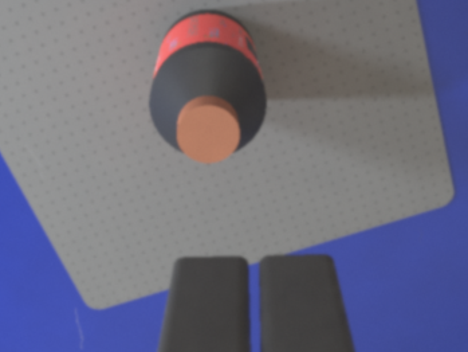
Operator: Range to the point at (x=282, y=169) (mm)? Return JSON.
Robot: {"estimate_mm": 453}
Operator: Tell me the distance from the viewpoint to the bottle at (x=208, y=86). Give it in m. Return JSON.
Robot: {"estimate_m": 0.307}
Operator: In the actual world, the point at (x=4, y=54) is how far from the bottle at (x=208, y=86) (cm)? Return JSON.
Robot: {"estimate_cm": 17.2}
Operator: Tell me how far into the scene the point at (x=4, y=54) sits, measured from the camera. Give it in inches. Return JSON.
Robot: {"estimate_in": 16.0}
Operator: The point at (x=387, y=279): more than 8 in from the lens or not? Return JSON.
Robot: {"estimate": true}
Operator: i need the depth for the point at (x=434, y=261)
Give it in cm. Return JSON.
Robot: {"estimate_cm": 49.7}
